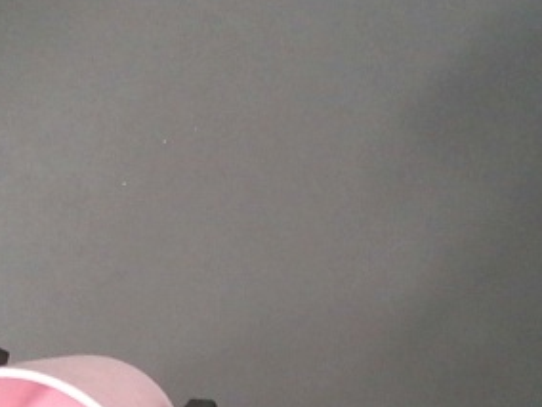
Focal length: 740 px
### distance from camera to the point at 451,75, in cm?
49.1 cm

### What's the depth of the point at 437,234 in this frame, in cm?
51.4 cm

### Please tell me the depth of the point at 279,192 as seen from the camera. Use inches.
20.2 in

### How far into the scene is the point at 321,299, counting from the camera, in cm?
52.8 cm

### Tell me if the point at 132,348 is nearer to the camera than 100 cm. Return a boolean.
true

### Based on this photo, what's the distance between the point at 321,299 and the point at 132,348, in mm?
146 mm

